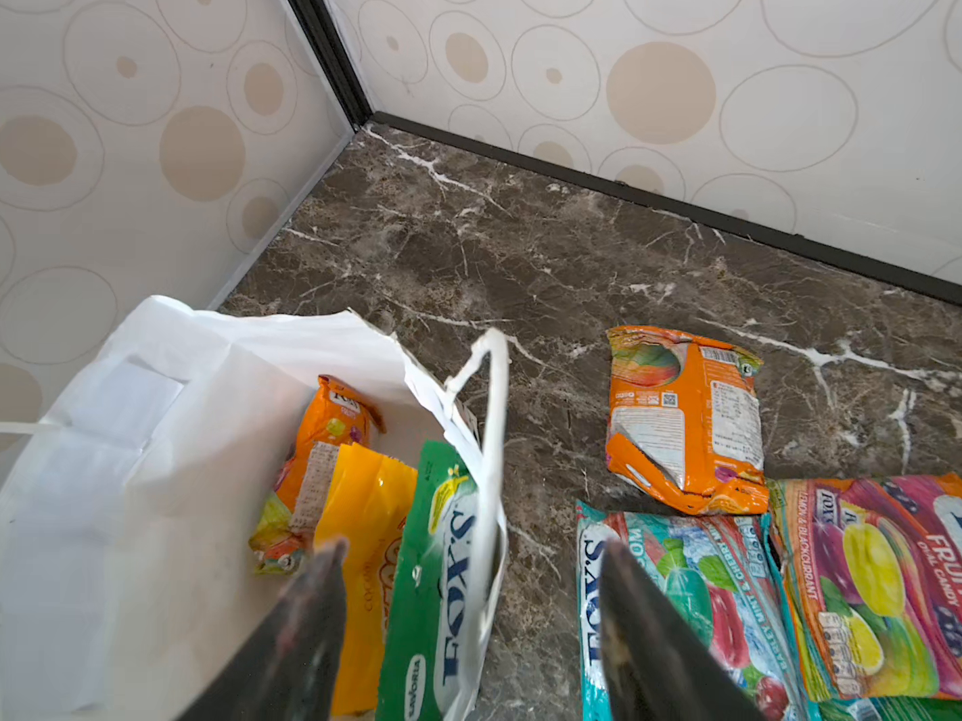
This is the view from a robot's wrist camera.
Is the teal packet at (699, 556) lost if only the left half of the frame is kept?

Yes

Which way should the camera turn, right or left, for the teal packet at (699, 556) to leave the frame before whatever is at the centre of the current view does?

Left

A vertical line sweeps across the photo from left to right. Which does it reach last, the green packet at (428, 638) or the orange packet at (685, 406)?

The orange packet

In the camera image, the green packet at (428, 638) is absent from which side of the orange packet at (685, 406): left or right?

Right

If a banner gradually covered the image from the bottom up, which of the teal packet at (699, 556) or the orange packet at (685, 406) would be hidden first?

The teal packet

